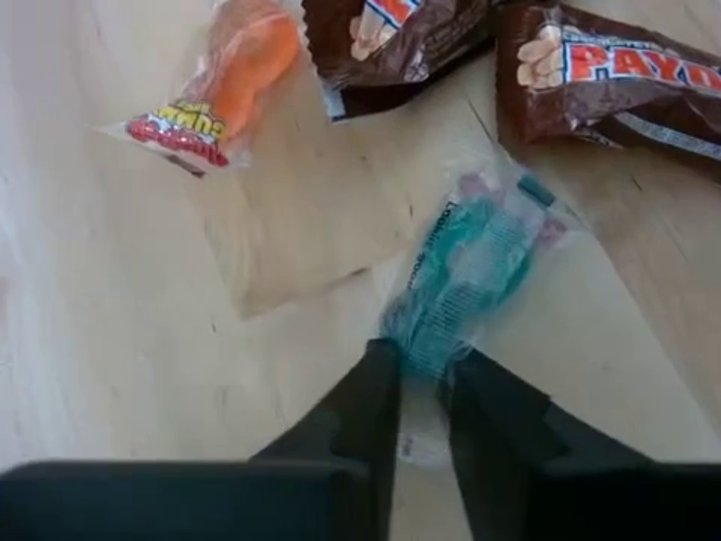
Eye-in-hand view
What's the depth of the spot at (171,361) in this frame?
Looks like 11.5 centimetres.
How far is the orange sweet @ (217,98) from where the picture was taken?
About 12.0 centimetres.
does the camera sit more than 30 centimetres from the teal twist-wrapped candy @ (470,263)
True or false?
false
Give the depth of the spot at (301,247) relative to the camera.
About 12.2 centimetres from the camera.
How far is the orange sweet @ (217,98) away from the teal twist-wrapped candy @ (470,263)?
It's about 7.3 centimetres.
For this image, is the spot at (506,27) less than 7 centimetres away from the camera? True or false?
false
